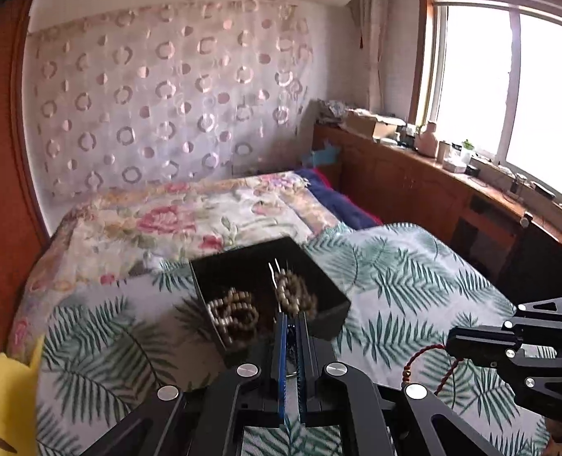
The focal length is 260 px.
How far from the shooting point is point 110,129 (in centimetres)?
149.2

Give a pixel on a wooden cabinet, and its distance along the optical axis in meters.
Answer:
(436, 190), 1.239 meters

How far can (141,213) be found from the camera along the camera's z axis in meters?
1.070

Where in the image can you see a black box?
(329,302)

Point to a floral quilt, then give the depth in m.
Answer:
[192, 219], 1.037 m

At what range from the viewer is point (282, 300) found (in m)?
0.255

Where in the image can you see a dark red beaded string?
(424,358)

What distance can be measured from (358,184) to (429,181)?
0.624m

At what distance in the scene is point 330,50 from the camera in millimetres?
1864

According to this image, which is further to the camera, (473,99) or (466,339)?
(473,99)

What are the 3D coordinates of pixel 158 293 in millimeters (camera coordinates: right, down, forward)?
(-160, 81, 295)

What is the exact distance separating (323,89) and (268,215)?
1.614 metres

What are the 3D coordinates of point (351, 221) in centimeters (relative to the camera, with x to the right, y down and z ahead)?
(30.6, -3.2, 107.8)

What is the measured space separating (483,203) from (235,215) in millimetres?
1210

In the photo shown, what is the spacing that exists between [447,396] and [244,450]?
8.23 inches

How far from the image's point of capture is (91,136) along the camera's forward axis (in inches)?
56.43

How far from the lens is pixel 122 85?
1379 millimetres

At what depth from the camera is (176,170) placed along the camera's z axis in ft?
6.239

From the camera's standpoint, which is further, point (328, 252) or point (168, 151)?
point (168, 151)

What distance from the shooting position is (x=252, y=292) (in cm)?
30.1

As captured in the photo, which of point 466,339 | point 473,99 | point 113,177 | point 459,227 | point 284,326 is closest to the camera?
point 284,326
